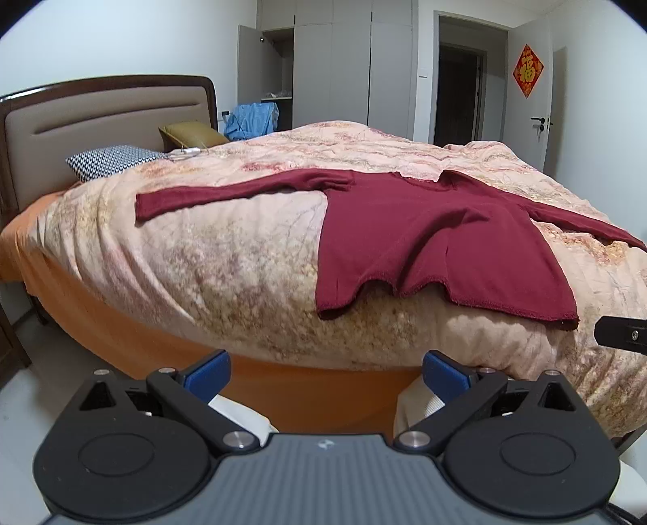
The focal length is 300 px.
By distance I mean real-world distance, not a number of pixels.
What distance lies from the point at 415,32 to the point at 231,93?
1.925 meters

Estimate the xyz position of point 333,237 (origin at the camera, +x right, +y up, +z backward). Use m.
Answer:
(0.007, 0.054, -0.371)

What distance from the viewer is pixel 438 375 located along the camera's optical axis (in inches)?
4.76

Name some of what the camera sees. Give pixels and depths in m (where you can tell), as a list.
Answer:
- olive pillow [190,133]: 1.512 m
- floral peach quilt [242,242]: 0.387 m
- checked pillow [110,160]: 0.894 m
- padded headboard [101,133]: 1.071 m
- doorway [459,93]: 3.480 m
- orange sheet [133,334]

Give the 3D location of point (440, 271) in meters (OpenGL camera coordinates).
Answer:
(0.119, 0.010, -0.302)

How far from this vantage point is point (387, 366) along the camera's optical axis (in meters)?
0.338

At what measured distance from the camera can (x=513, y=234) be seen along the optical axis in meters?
0.396

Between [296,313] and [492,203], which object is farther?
[492,203]

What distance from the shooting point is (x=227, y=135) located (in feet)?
8.128

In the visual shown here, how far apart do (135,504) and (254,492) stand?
24 millimetres

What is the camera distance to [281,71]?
3040mm

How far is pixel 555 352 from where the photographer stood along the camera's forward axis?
10.01 inches

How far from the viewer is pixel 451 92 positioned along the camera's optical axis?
11.442 ft

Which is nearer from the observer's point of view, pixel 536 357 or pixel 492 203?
pixel 536 357

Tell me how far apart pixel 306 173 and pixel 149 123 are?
1.496 metres

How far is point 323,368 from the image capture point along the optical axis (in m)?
0.385

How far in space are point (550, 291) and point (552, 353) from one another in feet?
0.244

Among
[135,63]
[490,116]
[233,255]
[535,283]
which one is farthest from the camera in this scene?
[490,116]
